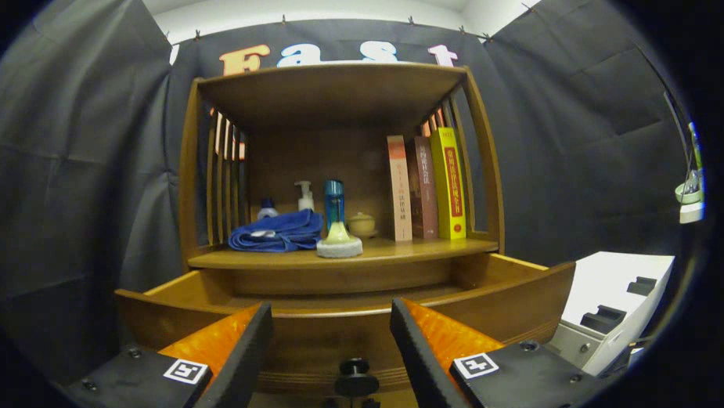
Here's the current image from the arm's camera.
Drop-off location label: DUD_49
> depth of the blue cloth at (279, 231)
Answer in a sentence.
The distance from the camera to the blue cloth at (279, 231) is 55.1cm.
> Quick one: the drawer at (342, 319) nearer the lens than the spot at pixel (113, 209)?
Yes.
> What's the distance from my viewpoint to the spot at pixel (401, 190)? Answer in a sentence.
The spot at pixel (401, 190) appears at a camera distance of 65.7cm.
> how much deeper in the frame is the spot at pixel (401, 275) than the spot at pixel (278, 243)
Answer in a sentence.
Measured from the camera, the spot at pixel (401, 275) sits behind the spot at pixel (278, 243) by 8.4cm.
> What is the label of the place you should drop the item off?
DUD_49
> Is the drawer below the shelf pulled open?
Yes, it's open.
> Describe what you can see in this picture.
A wooden cabinet with an open drawer stands in front of dark fabric, its shelf holding books, bottles, a folded blue cloth and a brush, with my two gripper fingers in the foreground.
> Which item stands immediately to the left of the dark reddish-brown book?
A pale book with a reddish top.
